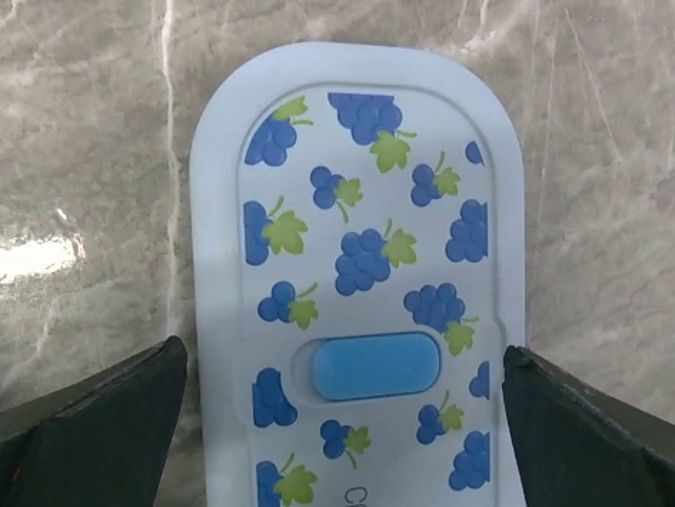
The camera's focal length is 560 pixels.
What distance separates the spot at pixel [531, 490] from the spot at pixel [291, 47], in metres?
0.129 m.
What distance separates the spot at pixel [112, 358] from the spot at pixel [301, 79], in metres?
0.094 m.
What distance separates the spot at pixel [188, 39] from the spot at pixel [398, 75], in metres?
0.061 m.
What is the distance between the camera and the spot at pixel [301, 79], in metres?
0.159 m.
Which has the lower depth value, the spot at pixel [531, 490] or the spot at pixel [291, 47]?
The spot at pixel [531, 490].
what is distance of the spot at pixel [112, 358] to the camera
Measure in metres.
0.158 m.
